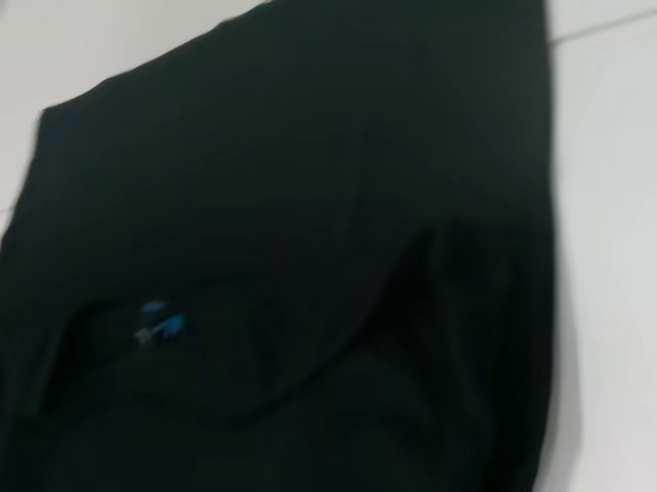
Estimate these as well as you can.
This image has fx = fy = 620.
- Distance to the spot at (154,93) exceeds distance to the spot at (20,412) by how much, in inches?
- 4.2 inches.
